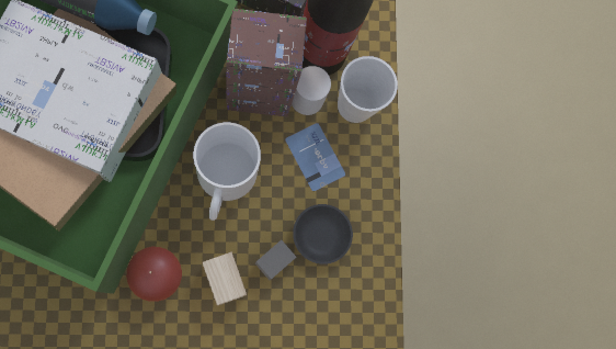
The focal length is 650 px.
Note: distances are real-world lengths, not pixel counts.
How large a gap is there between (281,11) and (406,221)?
2.563ft

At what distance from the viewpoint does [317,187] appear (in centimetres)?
92.6

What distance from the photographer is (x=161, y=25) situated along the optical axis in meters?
0.943

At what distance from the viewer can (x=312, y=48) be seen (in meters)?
0.878

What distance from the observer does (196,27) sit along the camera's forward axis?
3.113 feet

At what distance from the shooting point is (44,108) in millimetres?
807

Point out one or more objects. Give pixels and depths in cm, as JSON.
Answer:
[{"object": "bowl", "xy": [322, 234], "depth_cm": 91.0}, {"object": "box", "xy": [264, 62], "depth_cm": 76.0}, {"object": "block", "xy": [224, 279], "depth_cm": 83.5}, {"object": "mug", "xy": [226, 162], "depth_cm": 91.4}]

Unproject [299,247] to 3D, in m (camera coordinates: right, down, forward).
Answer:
(-0.011, 0.099, 0.890)

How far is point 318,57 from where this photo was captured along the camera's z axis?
0.895m

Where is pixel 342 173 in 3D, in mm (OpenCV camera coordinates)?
(49, -1, 934)

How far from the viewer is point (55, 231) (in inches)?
34.14

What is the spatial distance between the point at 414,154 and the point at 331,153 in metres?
0.718

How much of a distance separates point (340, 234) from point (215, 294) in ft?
0.644

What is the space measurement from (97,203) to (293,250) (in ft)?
0.910

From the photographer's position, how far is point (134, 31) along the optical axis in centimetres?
92.2
